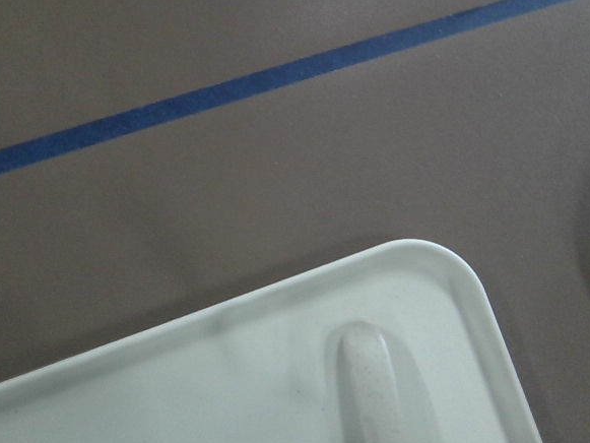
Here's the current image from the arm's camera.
**Question:** Distance of the surface at x=243, y=187 from camera < 9 centimetres?
A: Yes
B: No
**Answer:** B

**Question:** Estimate, in the real 3D scene, the distance from the surface at x=125, y=347 to the surface at x=304, y=293.
A: 7.3 centimetres
B: 11.4 centimetres
C: 18.0 centimetres
**Answer:** A

**Question:** So how far away from us is the surface at x=567, y=255 in this picture?
A: 10.2 centimetres
B: 45.2 centimetres
C: 21.5 centimetres
D: 95.3 centimetres
**Answer:** C

**Question:** Work out how far the surface at x=304, y=293 is from the camera's viewpoint.
A: 3.5 centimetres
B: 19.7 centimetres
C: 6.2 centimetres
D: 11.1 centimetres
**Answer:** B

**Question:** What distance is there between the surface at x=533, y=396 and the surface at x=411, y=235?
A: 4.5 centimetres
B: 8.9 centimetres
**Answer:** B

**Question:** From the camera, how far is the surface at x=533, y=396?
A: 39.1 centimetres
B: 20.4 centimetres
C: 10.6 centimetres
**Answer:** B

**Question:** Quick one: how much further out is the surface at x=530, y=321 than the surface at x=125, y=347?
A: 2.9 centimetres
B: 1.4 centimetres
**Answer:** A

